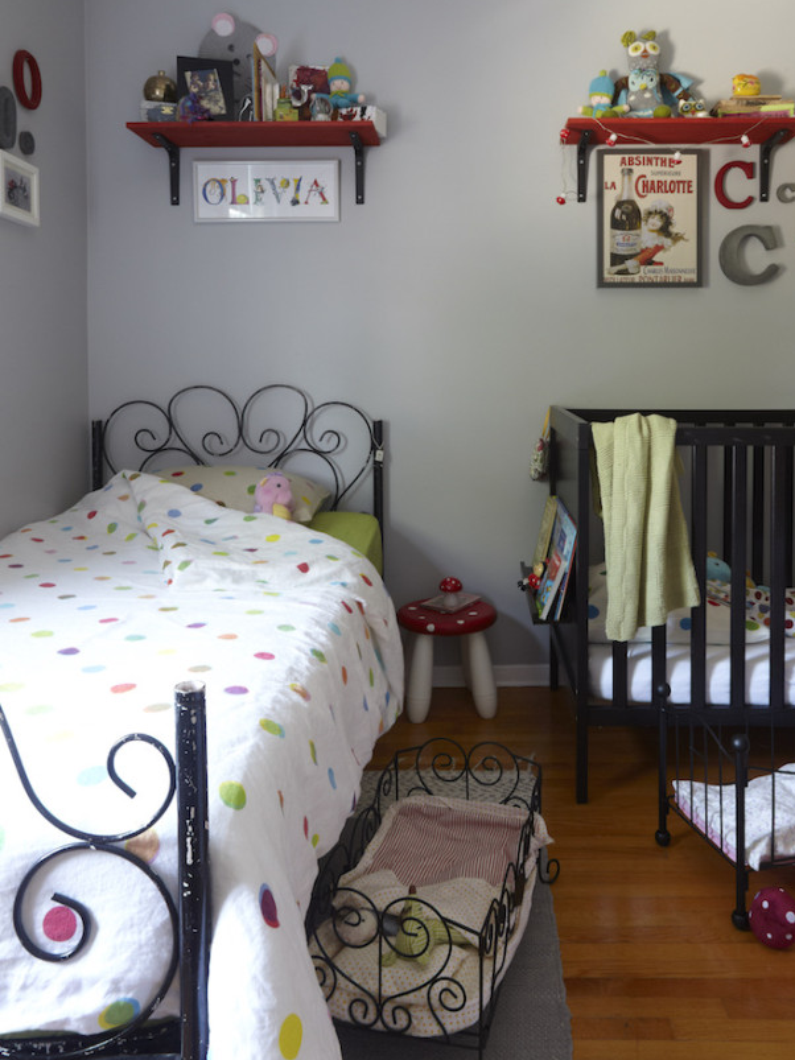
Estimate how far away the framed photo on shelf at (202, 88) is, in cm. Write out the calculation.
Opposite edges: (209, 58), (209, 119)
Actual size ~ 17.7 cm
Apparent size = 119 - 58 = 61 px
Focal length ~ 910 px
Distance = focal length * actual size / apparent size = 910 * 17.7 / 61 = 264.0 cm
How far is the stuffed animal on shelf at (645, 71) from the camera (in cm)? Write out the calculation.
Opposite edges: (651, 30), (651, 117)
Actual size ~ 25.6 cm
Apparent size = 117 - 30 = 87 px
Distance = focal length * actual size / apparent size = 910 * 25.6 / 87 = 267.8 cm
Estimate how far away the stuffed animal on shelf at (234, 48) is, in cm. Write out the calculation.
Opposite edges: (238, 17), (239, 118)
Actual size ~ 30.5 cm
Apparent size = sqrt((239 - 238)**2 + (118 - 17)**2) = 101 px
Distance = focal length * actual size / apparent size = 910 * 30.5 / 101 = 274.8 cm
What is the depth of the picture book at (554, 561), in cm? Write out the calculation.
Opposite edges: (567, 510), (542, 622)
Actual size ~ 28.7 cm
Apparent size = sqrt((567 - 542)**2 + (622 - 510)**2) = 115 px
Distance = focal length * actual size / apparent size = 910 * 28.7 / 115 = 227.1 cm
